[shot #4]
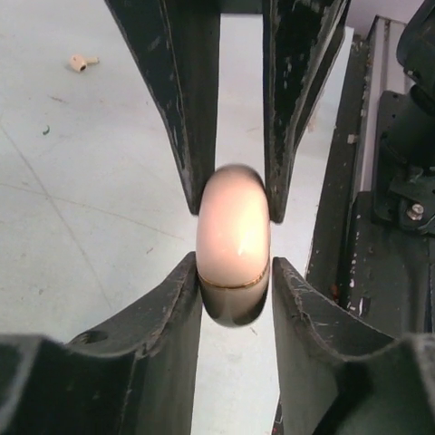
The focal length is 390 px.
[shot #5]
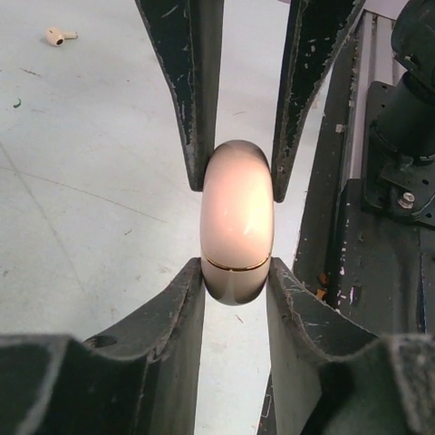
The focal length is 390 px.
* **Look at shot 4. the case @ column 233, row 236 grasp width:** 0.9 inches
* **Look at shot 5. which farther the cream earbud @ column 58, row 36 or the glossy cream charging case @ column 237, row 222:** The cream earbud
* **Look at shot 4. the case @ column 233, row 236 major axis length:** 2.1 inches
